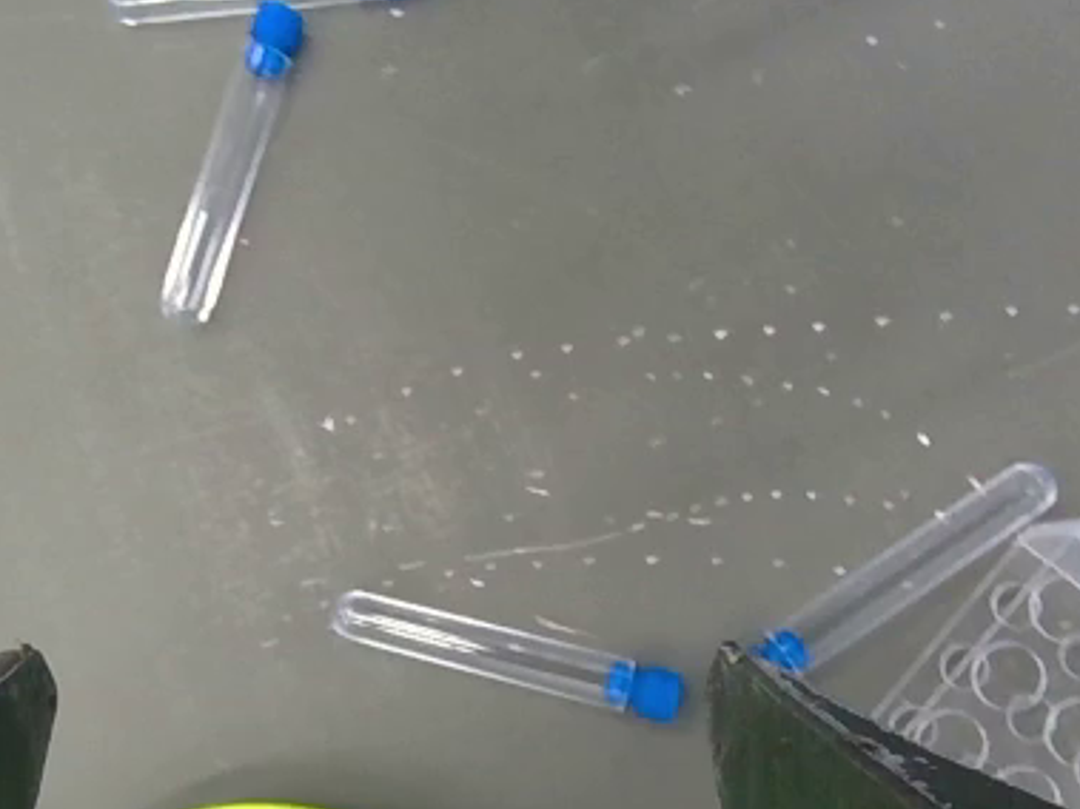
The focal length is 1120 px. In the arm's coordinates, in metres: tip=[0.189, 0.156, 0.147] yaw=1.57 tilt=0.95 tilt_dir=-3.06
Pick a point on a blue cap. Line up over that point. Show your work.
Blue cap: at (274, 41)
Spot straight below the gripper: (446, 653)
Offset right in the picture: about -0.044 m
Offset up in the picture: about 0.160 m
Picture right, in the arm's axes = (cos(yaw), sin(yaw)) = (cos(1.57), sin(1.57)) = (0.001, 1.000)
Picture up, in the arm's axes = (-sin(yaw), cos(yaw)) = (-1.000, 0.001)
Move = offset right * picture right + offset up * picture up = -0.044 * (0.001, 1.000) + 0.160 * (-1.000, 0.001) = (-0.160, -0.044) m
New position = tip + move = (0.189, 0.156) + (-0.160, -0.044) = (0.029, 0.112) m
Distance to move = sqrt((-0.160)^2 + (-0.044)^2) = 0.166 m
Lined up before the move (within 0.02 m)? 0.166 >= 0.02, so no
